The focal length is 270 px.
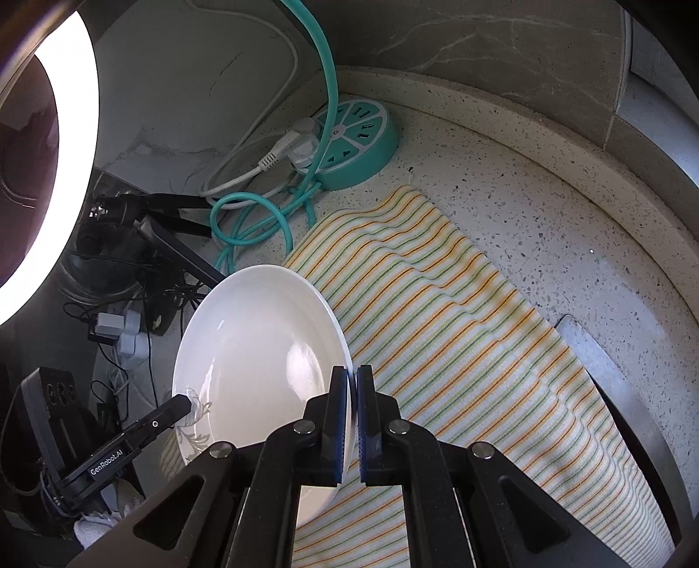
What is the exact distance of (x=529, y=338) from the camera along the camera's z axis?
147mm

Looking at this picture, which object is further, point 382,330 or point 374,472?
point 382,330

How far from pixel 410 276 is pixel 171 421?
215mm

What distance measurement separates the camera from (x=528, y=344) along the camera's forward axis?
0.481 feet

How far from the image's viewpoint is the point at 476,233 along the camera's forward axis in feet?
0.610

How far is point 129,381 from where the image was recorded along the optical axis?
426 mm

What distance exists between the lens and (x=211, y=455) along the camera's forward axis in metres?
0.063

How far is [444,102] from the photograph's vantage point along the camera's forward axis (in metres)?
0.193

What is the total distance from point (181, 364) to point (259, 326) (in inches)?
3.44

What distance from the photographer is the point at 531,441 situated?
11.3 centimetres

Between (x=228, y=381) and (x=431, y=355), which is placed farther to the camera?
(x=228, y=381)

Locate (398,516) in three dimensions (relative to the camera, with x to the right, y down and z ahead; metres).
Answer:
(0.030, 0.136, 0.132)

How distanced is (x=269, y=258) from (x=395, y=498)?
251 millimetres

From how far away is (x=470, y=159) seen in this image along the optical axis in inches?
7.82

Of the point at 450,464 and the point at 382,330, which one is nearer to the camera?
the point at 450,464

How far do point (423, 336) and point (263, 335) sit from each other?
4.54 inches

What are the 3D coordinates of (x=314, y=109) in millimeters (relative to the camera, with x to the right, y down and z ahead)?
(-51, -275, 309)
